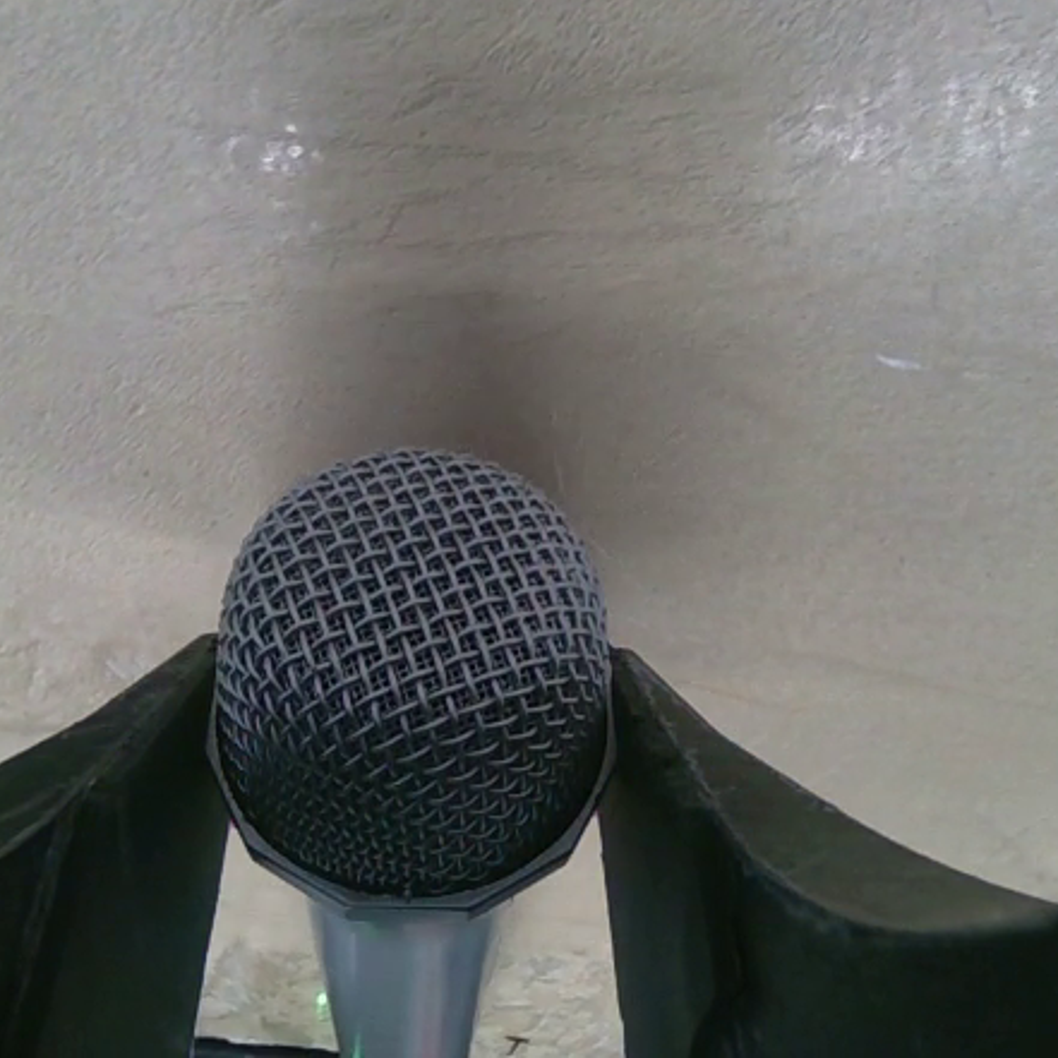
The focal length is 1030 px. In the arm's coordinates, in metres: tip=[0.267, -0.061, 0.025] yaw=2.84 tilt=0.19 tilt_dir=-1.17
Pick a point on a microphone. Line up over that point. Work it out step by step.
Microphone: at (413, 744)
Spot straight below the gripper: (421, 660)
Error right in the image ≈ 0.006 m
Error up in the image ≈ 0.028 m (measured parallel to the ground, though from here the point appears below the landing spot)
Image right, in the arm's axes = (cos(yaw), sin(yaw)) = (cos(2.84), sin(2.84)) = (-0.955, 0.297)
Image up, in the arm's axes = (-sin(yaw), cos(yaw)) = (-0.297, -0.955)
Move = error right · image right + error up · image up = 0.006 · (-0.955, 0.297) + 0.028 · (-0.297, -0.955) = (-0.014, -0.025) m
Goal = tip + move = (0.267, -0.061) + (-0.014, -0.025) = (0.253, -0.086) m
Length of the move = √((-0.014)² + (-0.025)²) = 0.029 m
Lined up before moving (within 0.02 m)? 0.029 ≥ 0.02, so no
